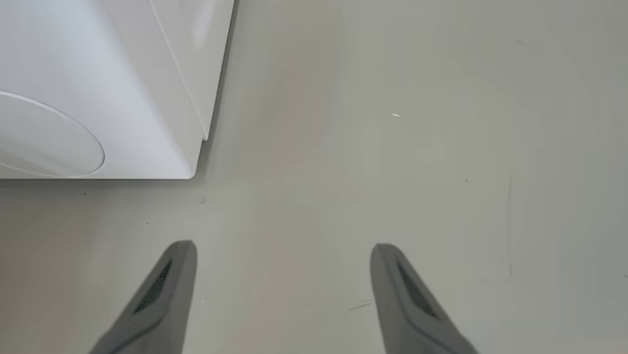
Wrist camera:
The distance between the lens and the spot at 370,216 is 32.3cm.
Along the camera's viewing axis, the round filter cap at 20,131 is 26.8cm out.
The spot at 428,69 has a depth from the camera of 39.1cm.
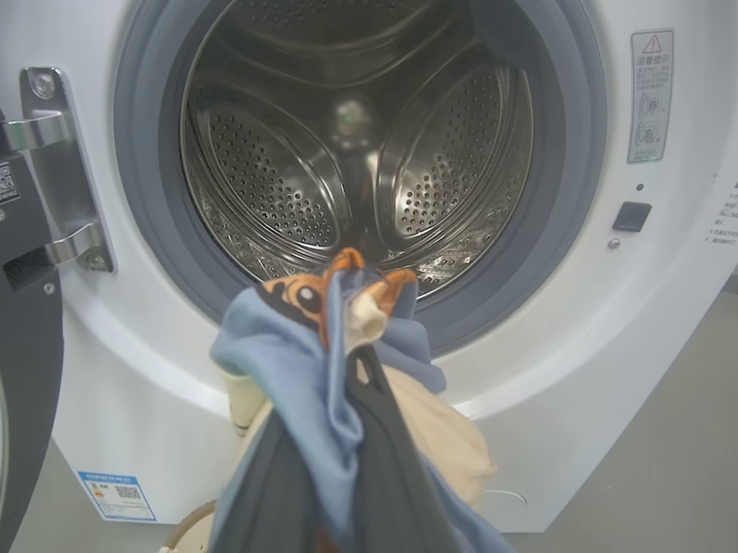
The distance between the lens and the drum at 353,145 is 53.3cm.
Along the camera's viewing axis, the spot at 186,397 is 33.4cm out.
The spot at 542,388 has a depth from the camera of 35.2cm.
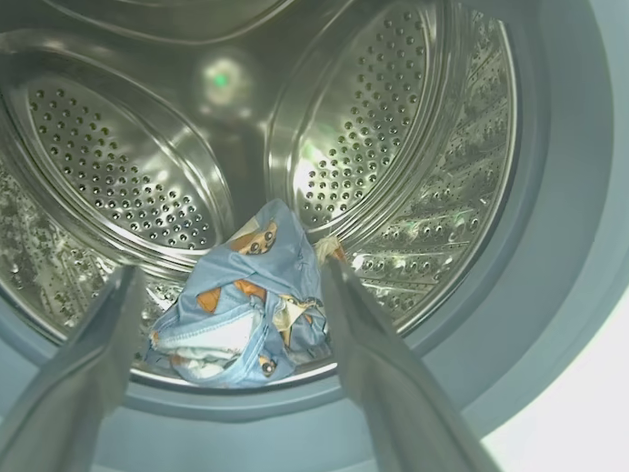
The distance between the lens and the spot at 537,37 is 18.0cm.
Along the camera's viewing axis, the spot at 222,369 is 31.2cm out.
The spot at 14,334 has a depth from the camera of 22.9cm.
